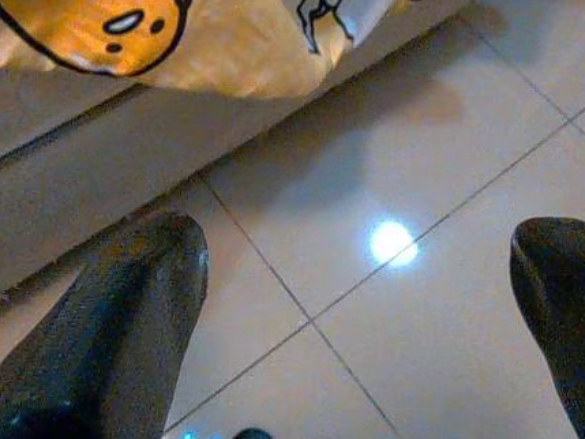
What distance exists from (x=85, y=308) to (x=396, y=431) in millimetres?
696

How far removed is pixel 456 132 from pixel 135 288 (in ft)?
2.72

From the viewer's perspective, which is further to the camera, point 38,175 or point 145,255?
point 38,175

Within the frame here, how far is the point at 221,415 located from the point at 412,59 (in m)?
0.60

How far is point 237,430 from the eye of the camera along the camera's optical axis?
0.70 meters

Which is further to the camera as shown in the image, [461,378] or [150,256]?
[461,378]

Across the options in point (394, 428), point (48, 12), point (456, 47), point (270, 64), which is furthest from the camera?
point (456, 47)

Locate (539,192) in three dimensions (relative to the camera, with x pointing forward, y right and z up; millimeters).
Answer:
(820, 375, 41)

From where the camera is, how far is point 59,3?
35.9 centimetres

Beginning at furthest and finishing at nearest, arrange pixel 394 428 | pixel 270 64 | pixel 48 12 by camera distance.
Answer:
pixel 394 428 > pixel 270 64 > pixel 48 12

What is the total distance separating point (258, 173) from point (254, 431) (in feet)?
1.13

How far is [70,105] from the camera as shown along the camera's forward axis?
49.5cm

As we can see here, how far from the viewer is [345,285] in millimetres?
761

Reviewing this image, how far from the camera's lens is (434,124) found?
84.6cm

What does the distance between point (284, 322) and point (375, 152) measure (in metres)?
0.29

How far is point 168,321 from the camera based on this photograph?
85 mm

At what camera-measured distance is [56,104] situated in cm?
48.5

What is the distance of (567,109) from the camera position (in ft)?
2.84

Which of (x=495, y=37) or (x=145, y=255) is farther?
(x=495, y=37)

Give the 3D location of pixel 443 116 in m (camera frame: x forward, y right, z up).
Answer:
(0.851, 0.238, 0.163)

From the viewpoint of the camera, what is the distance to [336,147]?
2.710ft

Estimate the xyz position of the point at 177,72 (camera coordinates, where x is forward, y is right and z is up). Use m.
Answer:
(0.408, -0.085, 0.109)

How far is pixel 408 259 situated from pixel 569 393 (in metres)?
0.70
